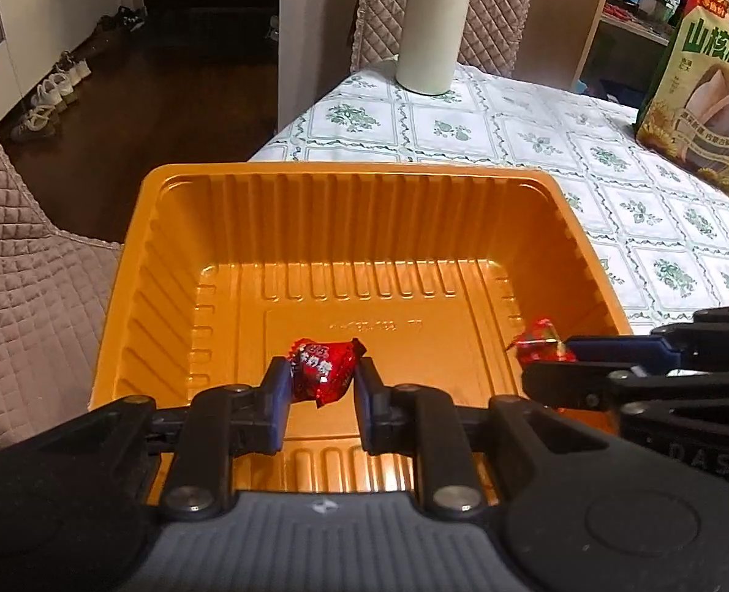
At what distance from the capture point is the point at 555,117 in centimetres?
49.5

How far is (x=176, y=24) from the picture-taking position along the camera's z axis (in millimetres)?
2245

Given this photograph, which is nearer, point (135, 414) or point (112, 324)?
point (135, 414)

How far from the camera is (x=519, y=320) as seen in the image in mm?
302

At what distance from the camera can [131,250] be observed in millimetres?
214

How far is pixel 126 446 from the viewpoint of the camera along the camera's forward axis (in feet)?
0.239

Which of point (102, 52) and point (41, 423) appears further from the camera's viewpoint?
point (102, 52)

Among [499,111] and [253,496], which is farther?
[499,111]

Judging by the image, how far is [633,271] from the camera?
35.0 cm

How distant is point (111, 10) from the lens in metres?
2.027

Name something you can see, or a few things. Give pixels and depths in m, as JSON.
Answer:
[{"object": "orange tray", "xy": [165, 261], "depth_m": 0.238}, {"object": "smooth cream bottle", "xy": [433, 12], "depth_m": 0.404}, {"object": "small red candy", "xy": [320, 370], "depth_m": 0.146}]

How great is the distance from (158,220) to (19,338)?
53.5 centimetres

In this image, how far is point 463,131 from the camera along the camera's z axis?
17.21 inches

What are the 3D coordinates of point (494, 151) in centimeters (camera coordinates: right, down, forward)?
(13.1, -14.0, 42.4)

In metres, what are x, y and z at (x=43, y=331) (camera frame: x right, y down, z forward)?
(-0.490, 0.066, 0.578)

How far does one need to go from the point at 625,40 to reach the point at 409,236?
141.2cm

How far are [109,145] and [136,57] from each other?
2.801 feet

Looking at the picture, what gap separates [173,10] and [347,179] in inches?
118.16
